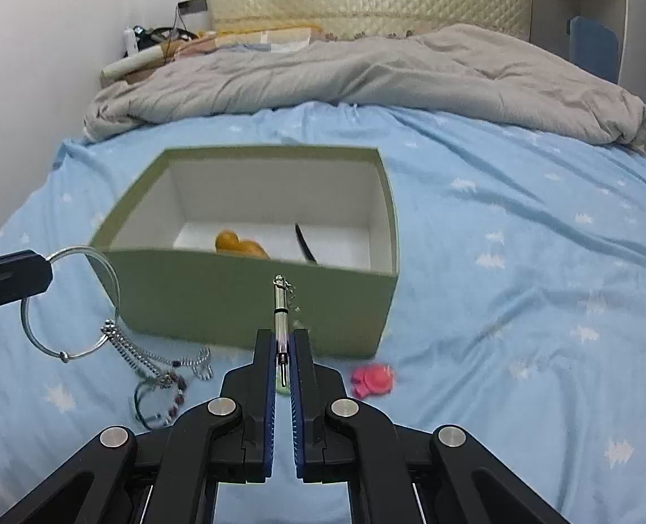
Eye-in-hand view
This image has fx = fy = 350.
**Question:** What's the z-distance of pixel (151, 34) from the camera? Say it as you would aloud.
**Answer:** Fifty-five inches

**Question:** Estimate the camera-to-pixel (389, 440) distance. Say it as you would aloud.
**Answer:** Three inches

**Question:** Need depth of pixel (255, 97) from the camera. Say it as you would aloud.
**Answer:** Twenty-seven inches

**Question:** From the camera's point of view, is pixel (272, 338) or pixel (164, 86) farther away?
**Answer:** Pixel (164, 86)

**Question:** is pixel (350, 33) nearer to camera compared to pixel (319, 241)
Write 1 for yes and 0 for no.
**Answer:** 0

